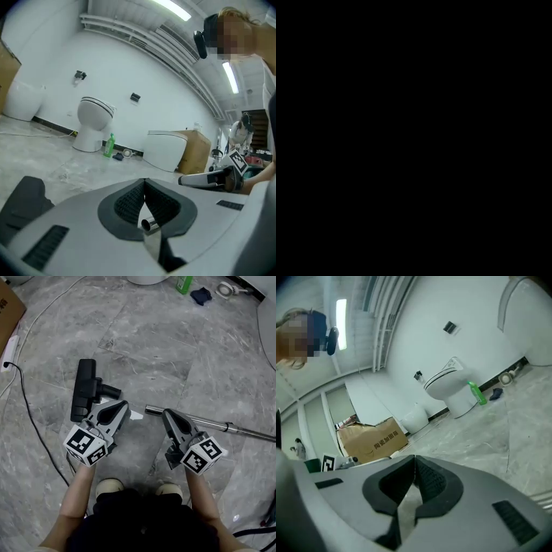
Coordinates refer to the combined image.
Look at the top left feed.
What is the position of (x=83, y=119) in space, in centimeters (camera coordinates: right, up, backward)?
(-45.8, 15.2, -62.1)

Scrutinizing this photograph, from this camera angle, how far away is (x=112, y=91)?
143.2 centimetres

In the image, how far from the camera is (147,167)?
84.3 cm

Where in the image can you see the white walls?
[112,64]

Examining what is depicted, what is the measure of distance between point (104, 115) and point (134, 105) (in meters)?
1.04

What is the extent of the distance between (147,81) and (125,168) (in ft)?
6.24

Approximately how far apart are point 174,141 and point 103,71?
1.84 meters

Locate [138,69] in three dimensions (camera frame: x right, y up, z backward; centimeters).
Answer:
(-0.6, 159.2, -158.7)

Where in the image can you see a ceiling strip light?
[172, 8]

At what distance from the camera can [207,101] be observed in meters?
2.43

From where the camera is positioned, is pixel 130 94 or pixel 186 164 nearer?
pixel 186 164

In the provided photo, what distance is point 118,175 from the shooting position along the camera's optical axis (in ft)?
1.49

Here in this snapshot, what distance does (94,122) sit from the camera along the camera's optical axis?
0.66 meters

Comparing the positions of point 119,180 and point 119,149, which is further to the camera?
point 119,149

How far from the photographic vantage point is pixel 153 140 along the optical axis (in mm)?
1228

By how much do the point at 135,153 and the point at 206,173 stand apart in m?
1.40

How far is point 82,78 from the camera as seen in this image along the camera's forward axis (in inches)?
46.94

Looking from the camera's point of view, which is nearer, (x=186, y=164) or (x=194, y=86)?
(x=186, y=164)

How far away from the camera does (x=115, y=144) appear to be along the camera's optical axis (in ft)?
4.85
